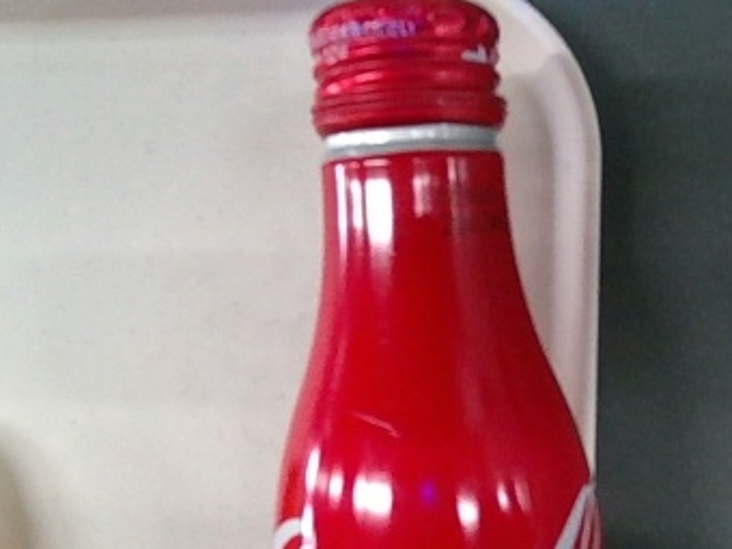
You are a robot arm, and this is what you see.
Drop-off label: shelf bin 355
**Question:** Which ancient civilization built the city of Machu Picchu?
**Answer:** Machu Picchu was built by the Inca.

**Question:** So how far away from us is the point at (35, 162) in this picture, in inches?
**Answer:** 7.7 in

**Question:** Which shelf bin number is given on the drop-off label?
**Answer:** The drop-off label gives shelf bin 355.

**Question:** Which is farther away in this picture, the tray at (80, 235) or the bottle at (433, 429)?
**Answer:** the tray

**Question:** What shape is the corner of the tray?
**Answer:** Rounded

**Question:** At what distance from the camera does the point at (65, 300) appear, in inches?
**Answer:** 7.7 in

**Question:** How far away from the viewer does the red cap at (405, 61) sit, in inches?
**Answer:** 4.5 in

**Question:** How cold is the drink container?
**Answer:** I can't tell its temperature from a photo.

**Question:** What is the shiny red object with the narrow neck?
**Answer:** A bottle

